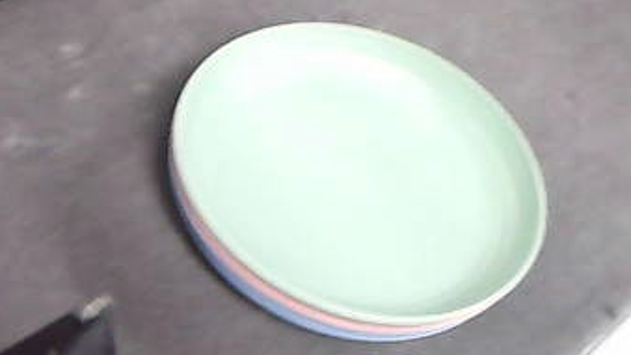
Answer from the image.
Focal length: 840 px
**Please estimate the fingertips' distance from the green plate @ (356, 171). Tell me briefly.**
roughly 359 mm

